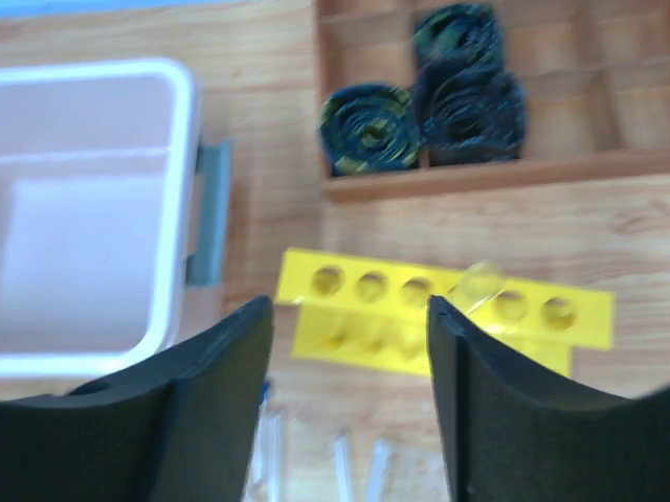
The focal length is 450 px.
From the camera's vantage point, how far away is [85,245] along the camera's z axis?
1.510 feet

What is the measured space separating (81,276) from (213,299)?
159mm

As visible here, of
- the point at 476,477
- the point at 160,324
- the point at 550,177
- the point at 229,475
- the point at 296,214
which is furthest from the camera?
the point at 296,214

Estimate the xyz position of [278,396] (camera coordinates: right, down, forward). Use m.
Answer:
(-0.048, 0.127, 0.396)

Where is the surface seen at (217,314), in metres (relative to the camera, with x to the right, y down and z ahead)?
(-0.101, 0.055, 0.398)

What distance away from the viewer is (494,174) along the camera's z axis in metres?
0.37

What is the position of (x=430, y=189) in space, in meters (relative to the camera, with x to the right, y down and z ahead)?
(0.087, -0.055, 0.401)

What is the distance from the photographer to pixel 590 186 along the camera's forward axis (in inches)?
15.62

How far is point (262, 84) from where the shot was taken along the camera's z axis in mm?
476

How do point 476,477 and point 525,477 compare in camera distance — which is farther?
point 476,477

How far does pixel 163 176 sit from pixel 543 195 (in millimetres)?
368

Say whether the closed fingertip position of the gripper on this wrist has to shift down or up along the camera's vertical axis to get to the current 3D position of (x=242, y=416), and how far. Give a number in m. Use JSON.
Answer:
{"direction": "down", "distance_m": 0.023}

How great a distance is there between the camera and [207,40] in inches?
19.73

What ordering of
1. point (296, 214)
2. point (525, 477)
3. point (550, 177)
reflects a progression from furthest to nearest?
point (296, 214) > point (550, 177) > point (525, 477)

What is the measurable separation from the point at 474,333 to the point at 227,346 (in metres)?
0.06

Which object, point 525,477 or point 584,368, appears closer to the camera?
point 525,477

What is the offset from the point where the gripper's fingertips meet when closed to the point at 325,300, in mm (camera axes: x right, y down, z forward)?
(-11, 16, 169)

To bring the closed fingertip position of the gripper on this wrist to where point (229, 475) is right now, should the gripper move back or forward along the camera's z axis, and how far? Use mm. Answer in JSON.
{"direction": "back", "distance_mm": 44}

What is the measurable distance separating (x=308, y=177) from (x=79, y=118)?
19.7cm

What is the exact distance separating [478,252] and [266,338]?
11.89 inches

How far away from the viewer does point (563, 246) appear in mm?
388

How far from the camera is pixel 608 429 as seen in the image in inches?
1.63

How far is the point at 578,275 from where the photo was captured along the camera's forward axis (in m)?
0.38

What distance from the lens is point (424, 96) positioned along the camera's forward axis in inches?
14.13

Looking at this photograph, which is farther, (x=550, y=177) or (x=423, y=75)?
(x=550, y=177)

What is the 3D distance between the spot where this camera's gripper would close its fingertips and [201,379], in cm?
7.0

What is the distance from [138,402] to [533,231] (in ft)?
1.29
